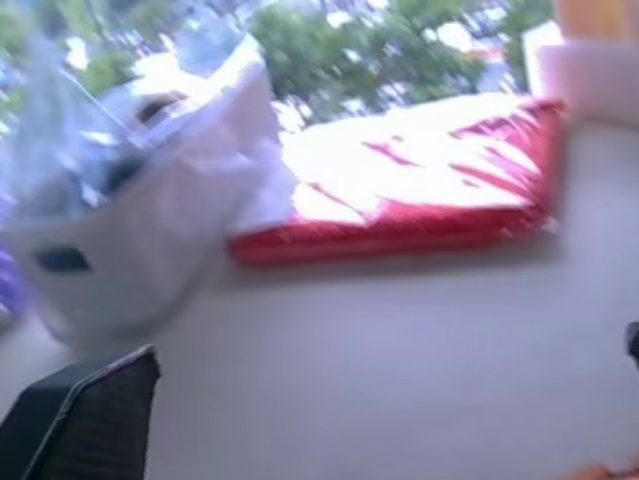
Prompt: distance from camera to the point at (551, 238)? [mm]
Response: Around 378 mm.

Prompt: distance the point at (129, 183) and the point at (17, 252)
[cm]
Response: The distance is about 7.7 cm.

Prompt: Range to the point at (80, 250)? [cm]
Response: Estimated at 42.2 cm.

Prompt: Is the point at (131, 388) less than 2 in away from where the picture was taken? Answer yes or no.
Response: No

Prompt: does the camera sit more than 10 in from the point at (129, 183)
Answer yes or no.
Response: Yes

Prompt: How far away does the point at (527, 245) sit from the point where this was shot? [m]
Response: Estimated at 0.379 m.

